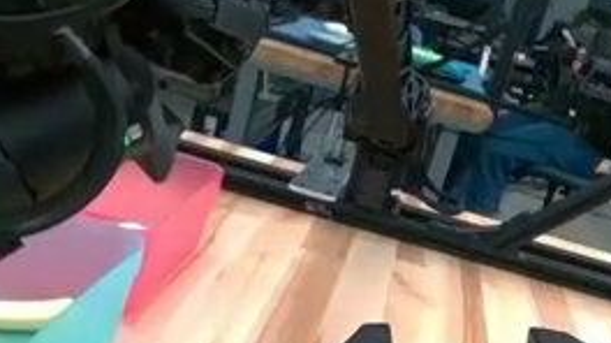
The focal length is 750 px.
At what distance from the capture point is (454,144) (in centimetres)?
213.1

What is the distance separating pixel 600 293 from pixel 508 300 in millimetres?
140

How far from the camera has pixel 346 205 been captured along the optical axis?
0.774 metres

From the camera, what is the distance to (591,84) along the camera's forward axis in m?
2.270

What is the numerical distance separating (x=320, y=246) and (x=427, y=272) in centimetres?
10.3

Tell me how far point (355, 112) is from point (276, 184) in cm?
11.5

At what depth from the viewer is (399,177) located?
0.775 meters

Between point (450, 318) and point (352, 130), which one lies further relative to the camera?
point (352, 130)

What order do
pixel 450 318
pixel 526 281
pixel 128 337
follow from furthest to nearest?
pixel 526 281 → pixel 450 318 → pixel 128 337

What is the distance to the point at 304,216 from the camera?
0.757 metres

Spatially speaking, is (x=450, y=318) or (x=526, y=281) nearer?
(x=450, y=318)

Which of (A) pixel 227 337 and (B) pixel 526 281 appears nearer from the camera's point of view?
(A) pixel 227 337

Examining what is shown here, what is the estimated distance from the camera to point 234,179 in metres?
0.790

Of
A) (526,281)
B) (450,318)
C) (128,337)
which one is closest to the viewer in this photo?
(128,337)

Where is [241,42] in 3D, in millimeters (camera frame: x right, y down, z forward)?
(-23, -49, 298)

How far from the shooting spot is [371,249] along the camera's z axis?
71.3cm

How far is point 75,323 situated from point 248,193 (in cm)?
42.2

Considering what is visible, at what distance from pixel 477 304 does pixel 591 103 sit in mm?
1774

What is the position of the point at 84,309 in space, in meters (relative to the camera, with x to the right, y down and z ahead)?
(-0.107, 0.068, 0.376)

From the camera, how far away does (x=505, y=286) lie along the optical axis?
0.706 m

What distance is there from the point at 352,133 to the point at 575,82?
1726mm

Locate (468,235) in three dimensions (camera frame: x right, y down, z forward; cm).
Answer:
(17.0, 6.6, 76.1)

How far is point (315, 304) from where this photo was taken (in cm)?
57.1
